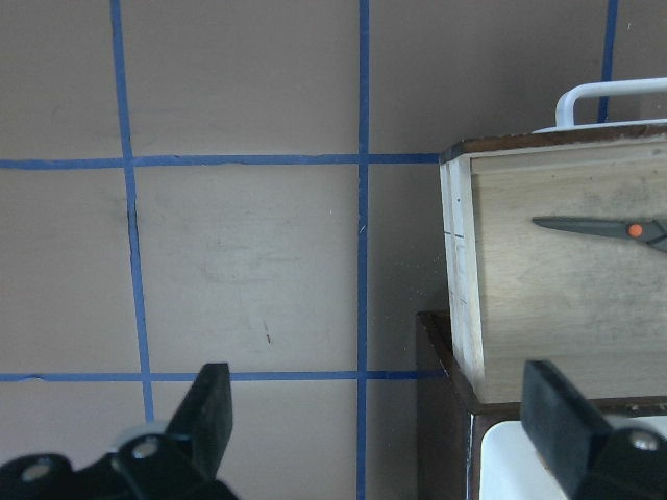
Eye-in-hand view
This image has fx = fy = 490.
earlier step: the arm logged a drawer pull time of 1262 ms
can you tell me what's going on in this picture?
a gripper is over a floor marked with a grid of blue lines, next to a small dark-brown and white cabinet with an open drawer that has scissors in it.

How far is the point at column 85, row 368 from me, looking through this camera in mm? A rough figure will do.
The camera is 533mm from the point at column 85, row 368.

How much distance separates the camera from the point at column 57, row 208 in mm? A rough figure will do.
Looks like 500mm.

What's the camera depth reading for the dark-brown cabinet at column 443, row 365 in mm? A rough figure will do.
The depth is 398mm.

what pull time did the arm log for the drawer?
1262 ms

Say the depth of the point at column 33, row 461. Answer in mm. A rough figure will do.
The point at column 33, row 461 sits about 93mm away.

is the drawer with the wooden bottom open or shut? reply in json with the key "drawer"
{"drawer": "open"}

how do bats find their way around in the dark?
most bats use echolocation, making sounds and listening for the echoes.

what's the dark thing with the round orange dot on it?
a pair of scissors

